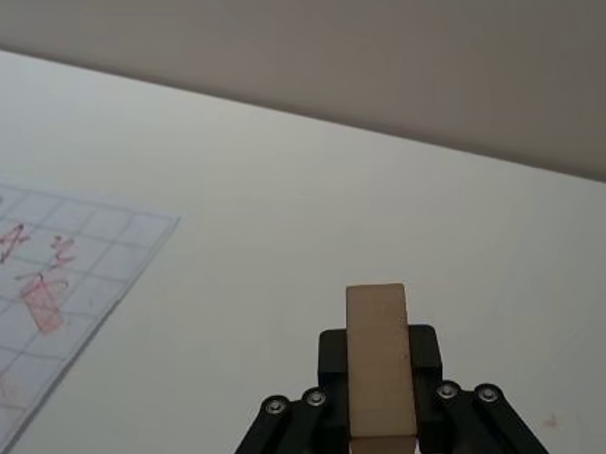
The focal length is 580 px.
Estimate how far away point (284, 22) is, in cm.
46.9
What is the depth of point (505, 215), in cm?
40.6
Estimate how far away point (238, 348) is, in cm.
29.1
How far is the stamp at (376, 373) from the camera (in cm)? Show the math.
Physical size ≈ 1.6 cm
Opposite edges: (348, 375), (411, 371)
Size in pixels = √((411 - 348)² + (375 - 371)²) = 63 px
Depth = focal length · physical size / size in pixels = 580 · 1.6 / 63 = 14.7 cm
